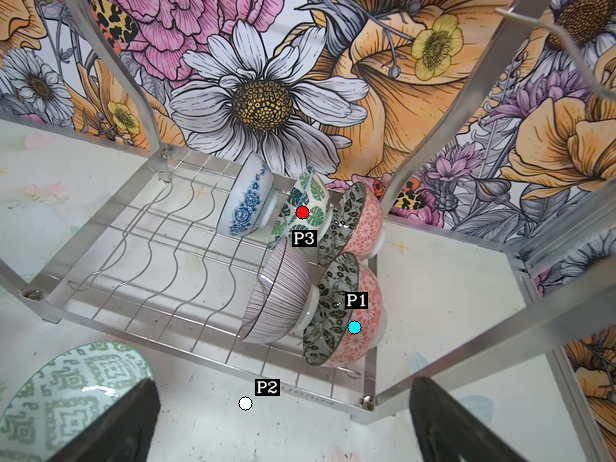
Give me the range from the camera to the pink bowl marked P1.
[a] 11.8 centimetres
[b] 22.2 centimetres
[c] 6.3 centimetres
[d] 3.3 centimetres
[b] 22.2 centimetres
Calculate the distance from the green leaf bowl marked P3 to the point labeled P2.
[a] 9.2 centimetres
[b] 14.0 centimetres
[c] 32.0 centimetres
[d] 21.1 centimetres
[d] 21.1 centimetres
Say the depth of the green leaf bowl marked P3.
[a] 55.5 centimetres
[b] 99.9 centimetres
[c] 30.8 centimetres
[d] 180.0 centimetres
[c] 30.8 centimetres
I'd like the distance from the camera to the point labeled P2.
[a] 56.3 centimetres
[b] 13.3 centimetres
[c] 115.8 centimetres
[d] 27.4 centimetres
[d] 27.4 centimetres
